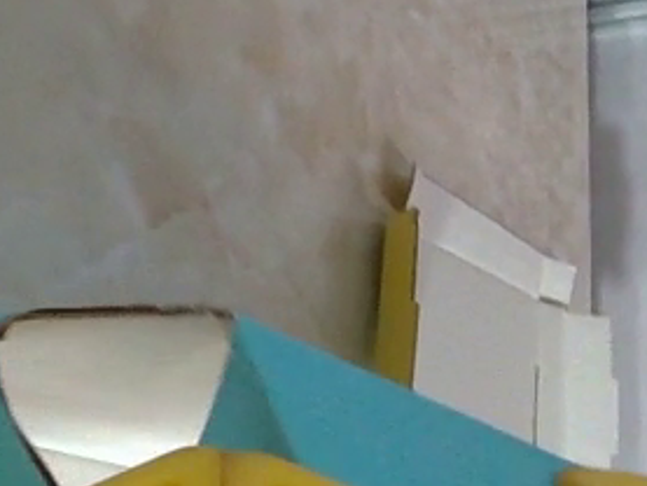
<question>Along the viewing direction, how far away is pixel (367, 379)? (Unit: m) A rough figure will do. Number only.</question>
<answer>0.13</answer>
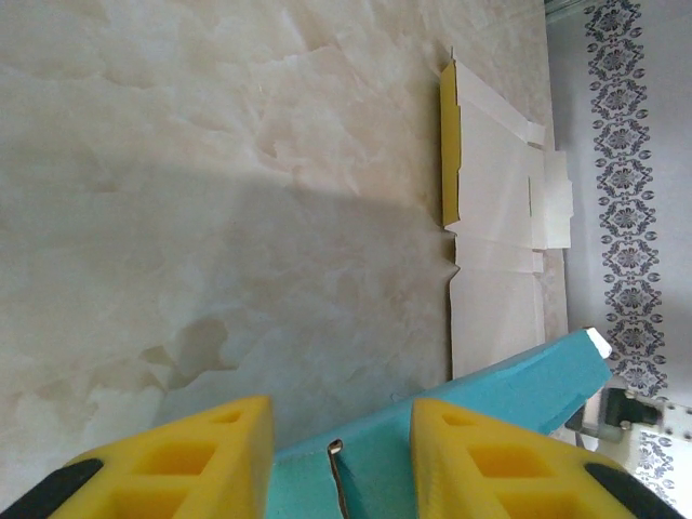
<question>Along the viewing direction, how far away is pixel (93, 199)? (Unit: m) A rough figure will do. Number only.</question>
<answer>0.16</answer>
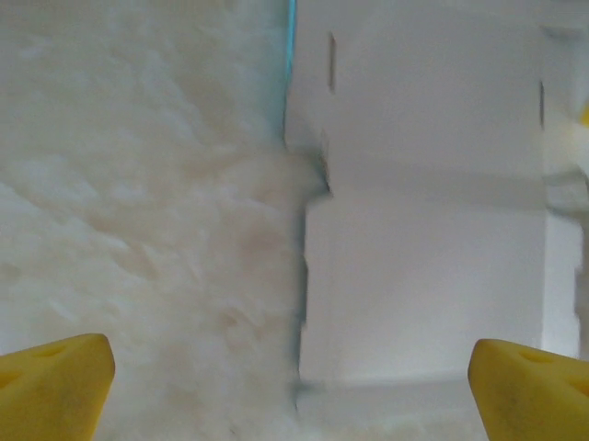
<question>Along the viewing direction, how far away is pixel (423, 312)? (Unit: m) A rough figure will do. Number only.</question>
<answer>0.26</answer>
